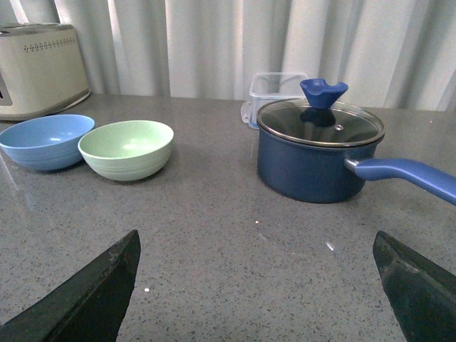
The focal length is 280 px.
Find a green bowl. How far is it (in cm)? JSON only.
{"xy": [124, 149], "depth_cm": 47.6}
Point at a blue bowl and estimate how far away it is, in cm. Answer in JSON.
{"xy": [35, 147], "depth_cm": 39.2}
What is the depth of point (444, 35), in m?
0.649
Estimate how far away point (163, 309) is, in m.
0.246
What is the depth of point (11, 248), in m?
0.307
